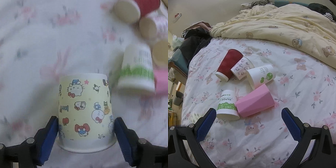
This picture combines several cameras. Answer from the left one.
Width-wise, the cartoon cup @ column 85, row 108 comes in at 5 cm.
Looking through the camera, the cartoon cup @ column 85, row 108 is about 10 cm away.
